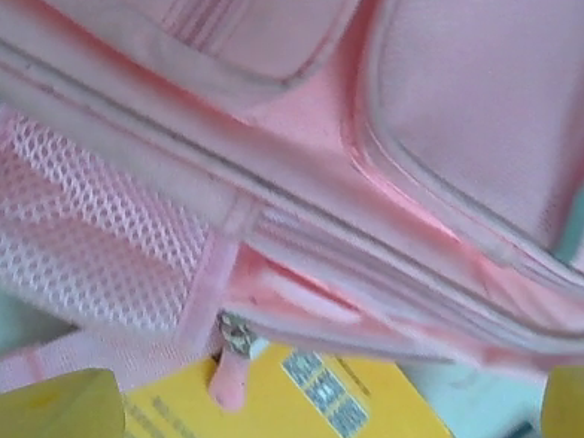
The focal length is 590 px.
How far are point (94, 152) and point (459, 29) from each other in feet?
0.411

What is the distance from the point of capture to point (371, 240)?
0.567 ft

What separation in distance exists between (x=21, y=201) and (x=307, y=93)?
0.278 feet

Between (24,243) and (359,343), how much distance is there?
0.362 feet

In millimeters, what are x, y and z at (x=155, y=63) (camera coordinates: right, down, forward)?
(-32, -37, 139)

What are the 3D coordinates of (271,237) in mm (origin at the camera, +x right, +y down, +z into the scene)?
(-5, 5, 158)

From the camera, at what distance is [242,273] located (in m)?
0.178

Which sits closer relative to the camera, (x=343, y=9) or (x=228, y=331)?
(x=343, y=9)

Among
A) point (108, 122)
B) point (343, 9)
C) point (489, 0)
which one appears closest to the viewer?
point (108, 122)

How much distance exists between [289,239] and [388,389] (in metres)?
0.115

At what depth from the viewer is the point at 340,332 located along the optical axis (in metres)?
0.194

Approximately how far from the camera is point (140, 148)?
0.470ft

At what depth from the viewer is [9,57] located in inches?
5.07

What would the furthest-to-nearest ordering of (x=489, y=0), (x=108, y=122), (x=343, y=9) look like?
(x=489, y=0) > (x=343, y=9) > (x=108, y=122)

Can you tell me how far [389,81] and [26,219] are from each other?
110 millimetres

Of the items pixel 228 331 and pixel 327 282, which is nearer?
pixel 327 282

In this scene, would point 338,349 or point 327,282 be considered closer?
point 327,282

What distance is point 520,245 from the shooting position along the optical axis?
0.610 feet

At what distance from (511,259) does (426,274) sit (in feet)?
0.098

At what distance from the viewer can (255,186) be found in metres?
0.155

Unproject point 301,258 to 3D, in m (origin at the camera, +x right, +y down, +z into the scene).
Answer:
(0.003, 0.011, 0.163)

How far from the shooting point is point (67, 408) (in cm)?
8.1

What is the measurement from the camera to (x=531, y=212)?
191 mm
